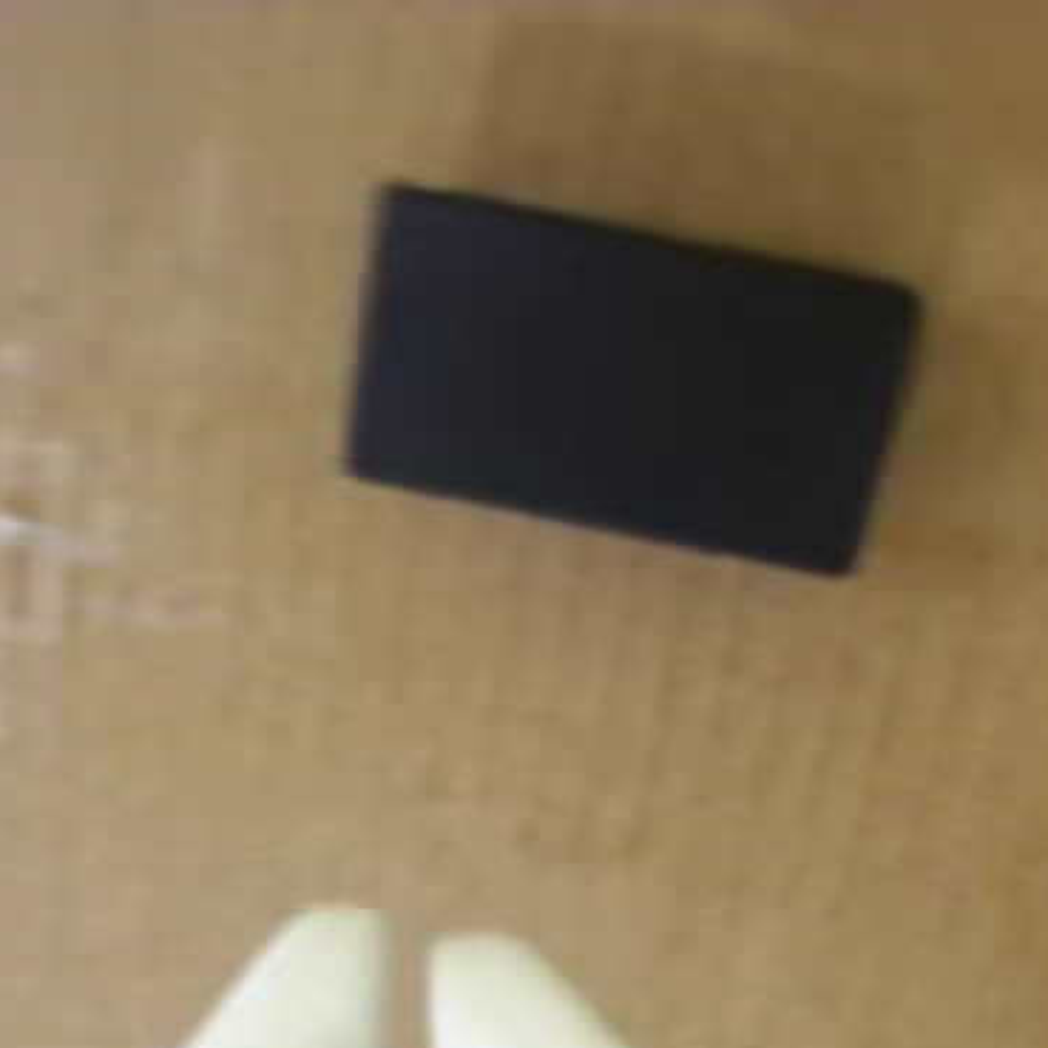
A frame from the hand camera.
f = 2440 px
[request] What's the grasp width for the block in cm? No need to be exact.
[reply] 2 cm
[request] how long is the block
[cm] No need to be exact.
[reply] 3 cm
